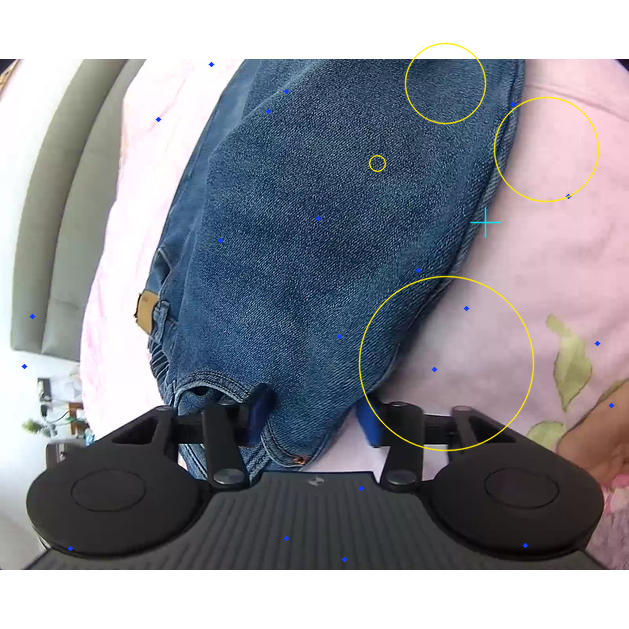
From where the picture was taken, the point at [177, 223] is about 0.267m away.
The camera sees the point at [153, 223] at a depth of 0.373m.
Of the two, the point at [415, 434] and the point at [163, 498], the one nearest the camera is the point at [163, 498].
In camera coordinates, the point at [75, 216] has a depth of 0.813m.
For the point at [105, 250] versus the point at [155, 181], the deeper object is the point at [105, 250].
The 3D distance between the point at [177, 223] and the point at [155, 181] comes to 0.252m.
